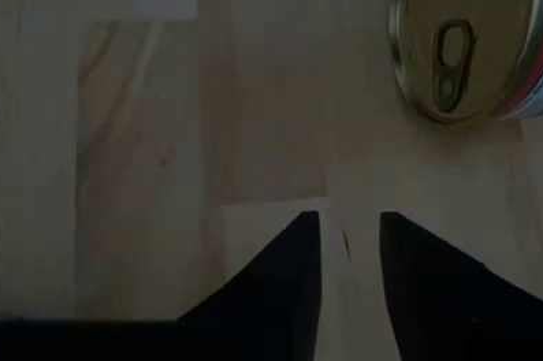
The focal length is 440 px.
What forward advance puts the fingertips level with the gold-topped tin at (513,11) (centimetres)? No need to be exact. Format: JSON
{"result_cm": 4}
